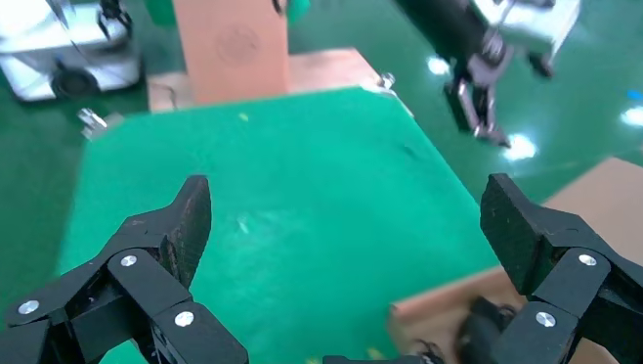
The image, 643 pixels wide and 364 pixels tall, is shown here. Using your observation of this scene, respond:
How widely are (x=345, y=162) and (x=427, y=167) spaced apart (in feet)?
0.45

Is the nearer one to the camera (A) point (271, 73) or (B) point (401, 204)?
(B) point (401, 204)

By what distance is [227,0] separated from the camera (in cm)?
124.2

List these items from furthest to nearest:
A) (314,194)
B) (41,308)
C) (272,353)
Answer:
(314,194)
(272,353)
(41,308)

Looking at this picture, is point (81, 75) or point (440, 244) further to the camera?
point (81, 75)

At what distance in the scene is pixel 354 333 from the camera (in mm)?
482

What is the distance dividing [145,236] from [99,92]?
6.245 feet

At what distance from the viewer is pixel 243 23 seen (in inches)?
51.07

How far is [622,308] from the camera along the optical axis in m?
0.09

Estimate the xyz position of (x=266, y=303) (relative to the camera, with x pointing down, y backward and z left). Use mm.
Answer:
(139, -493, 63)

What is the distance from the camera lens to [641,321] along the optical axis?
91 millimetres

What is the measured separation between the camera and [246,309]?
48.5 cm

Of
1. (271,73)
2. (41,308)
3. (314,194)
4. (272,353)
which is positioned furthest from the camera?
(271,73)

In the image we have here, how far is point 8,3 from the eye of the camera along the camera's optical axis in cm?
149.2

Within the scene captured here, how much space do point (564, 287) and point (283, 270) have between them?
1.505ft

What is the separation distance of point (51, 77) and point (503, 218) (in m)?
1.93

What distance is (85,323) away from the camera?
91 mm

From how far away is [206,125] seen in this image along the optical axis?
718 millimetres

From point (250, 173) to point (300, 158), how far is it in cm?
8.8

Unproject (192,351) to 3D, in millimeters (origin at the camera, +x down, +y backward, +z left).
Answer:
(30, -75, 22)

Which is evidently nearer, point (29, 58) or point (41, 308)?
point (41, 308)

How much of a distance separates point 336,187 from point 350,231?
0.08 m

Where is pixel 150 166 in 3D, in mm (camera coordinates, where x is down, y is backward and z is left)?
(-23, -635, 254)
